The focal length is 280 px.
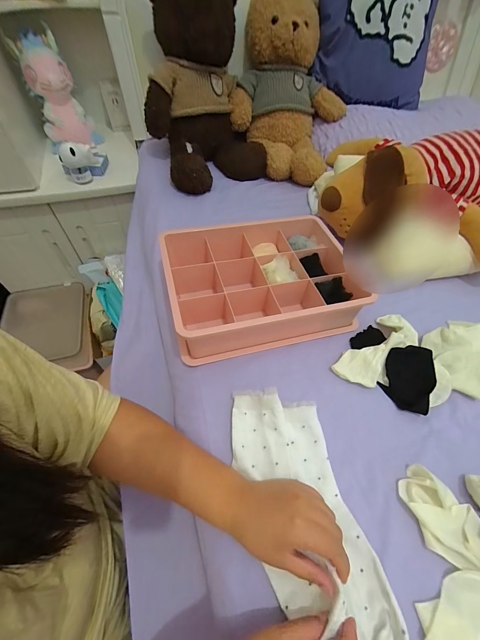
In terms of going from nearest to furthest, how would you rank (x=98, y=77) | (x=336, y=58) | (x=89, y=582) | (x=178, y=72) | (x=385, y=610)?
(x=385, y=610), (x=89, y=582), (x=178, y=72), (x=336, y=58), (x=98, y=77)

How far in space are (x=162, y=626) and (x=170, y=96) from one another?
3.082 feet

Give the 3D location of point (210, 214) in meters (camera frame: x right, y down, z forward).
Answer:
(-0.069, -0.254, 0.693)

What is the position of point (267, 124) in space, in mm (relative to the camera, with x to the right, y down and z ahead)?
(76, -507, 749)

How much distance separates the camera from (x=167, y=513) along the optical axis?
0.381 meters

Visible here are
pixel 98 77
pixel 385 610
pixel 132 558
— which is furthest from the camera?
pixel 98 77

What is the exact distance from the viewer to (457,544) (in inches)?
10.75

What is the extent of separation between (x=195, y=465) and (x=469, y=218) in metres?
0.604

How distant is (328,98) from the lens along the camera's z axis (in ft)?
2.372

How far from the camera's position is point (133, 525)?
0.373 metres

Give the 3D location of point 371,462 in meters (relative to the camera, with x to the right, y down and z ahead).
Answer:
(0.169, 0.184, 0.336)

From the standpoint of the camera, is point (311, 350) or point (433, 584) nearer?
point (433, 584)

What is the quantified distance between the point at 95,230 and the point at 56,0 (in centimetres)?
48.5

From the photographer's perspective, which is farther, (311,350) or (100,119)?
(100,119)

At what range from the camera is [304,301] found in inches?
17.50

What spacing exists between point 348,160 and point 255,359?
0.516m

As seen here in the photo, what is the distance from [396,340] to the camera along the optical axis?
406 millimetres

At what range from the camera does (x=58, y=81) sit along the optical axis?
0.731 m

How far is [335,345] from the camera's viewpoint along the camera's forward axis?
1.398ft

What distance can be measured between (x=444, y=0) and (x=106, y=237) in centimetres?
119.6

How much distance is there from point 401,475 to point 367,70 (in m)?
0.950

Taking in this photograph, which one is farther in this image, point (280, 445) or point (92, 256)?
point (92, 256)

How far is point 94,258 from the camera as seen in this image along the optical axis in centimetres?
88.8
